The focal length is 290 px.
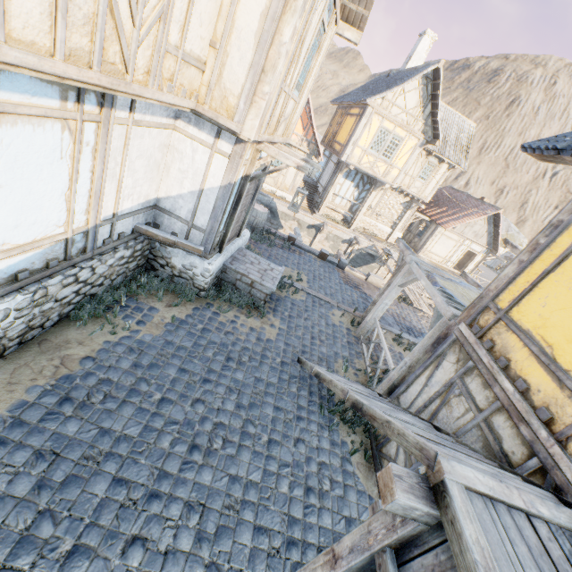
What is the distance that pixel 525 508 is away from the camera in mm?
2172

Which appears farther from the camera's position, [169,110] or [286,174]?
[286,174]

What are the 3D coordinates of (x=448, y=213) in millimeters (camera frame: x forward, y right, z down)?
(24641, 13976, -6276)

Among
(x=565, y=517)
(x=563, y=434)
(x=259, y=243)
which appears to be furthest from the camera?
(x=259, y=243)

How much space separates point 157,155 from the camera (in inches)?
231

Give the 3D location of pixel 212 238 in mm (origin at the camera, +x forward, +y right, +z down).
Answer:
(6840, -1763, -1144)

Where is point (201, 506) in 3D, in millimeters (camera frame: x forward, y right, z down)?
(3893, -1150, 2999)

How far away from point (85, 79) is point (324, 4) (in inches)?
196

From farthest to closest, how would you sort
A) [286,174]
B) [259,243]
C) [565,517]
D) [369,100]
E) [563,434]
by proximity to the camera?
1. [286,174]
2. [369,100]
3. [259,243]
4. [563,434]
5. [565,517]

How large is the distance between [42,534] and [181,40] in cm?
630

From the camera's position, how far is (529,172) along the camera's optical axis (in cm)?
6334

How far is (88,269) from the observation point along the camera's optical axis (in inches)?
205

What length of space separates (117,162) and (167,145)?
1477 millimetres

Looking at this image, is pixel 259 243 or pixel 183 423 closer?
pixel 183 423

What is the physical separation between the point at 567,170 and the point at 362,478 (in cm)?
8948

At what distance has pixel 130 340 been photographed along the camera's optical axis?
548 cm

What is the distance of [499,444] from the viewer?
365 centimetres

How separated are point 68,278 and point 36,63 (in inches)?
132

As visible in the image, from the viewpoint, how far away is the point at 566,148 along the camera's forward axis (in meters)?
3.96

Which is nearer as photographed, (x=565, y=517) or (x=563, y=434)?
(x=565, y=517)

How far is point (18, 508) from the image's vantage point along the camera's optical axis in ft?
10.4

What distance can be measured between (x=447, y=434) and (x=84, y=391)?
18.1 ft

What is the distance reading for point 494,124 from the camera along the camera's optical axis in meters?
68.4
